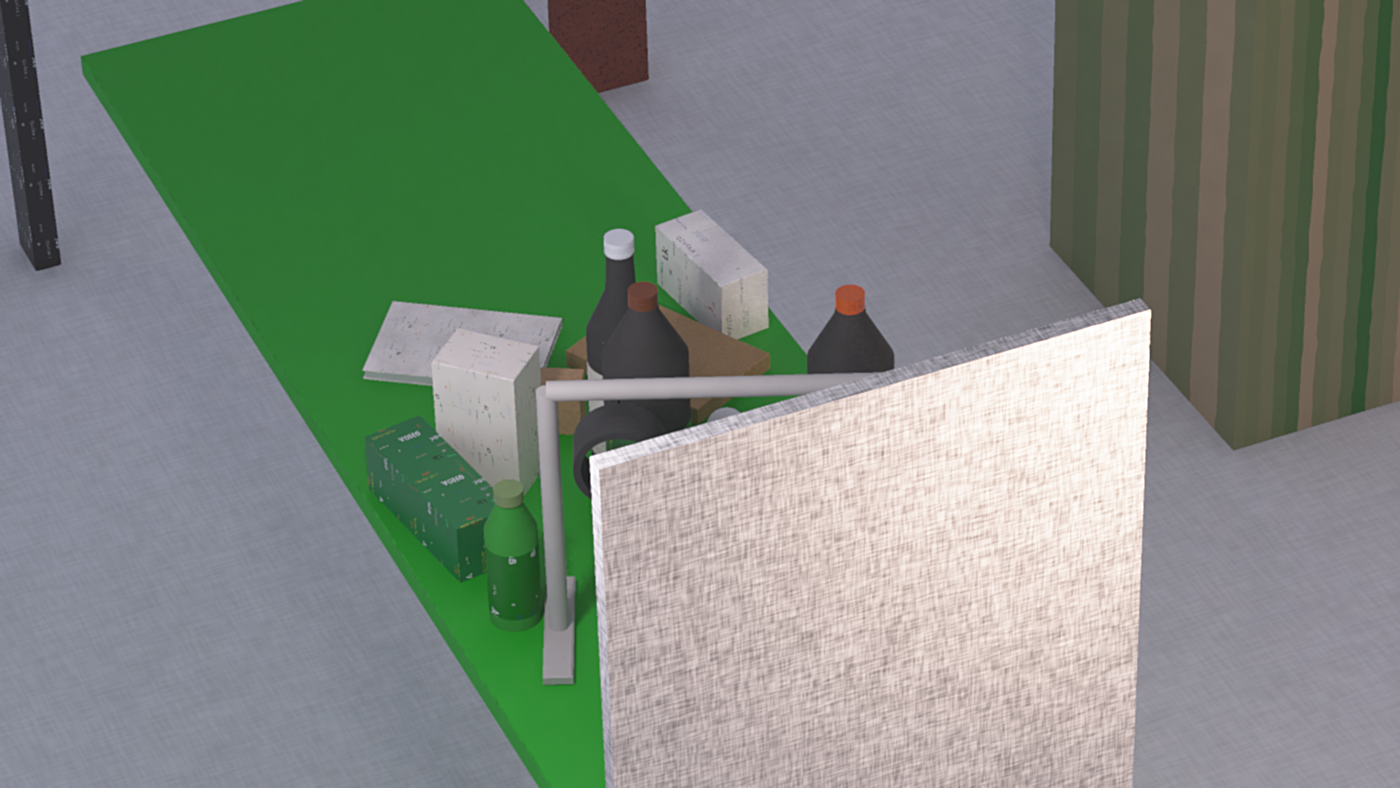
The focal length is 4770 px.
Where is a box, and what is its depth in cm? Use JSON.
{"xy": [432, 493], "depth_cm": 489.0}
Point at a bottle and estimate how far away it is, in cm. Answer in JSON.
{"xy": [512, 560], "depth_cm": 476.3}
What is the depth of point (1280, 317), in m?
6.43
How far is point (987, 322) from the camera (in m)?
6.80
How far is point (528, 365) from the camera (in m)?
4.93
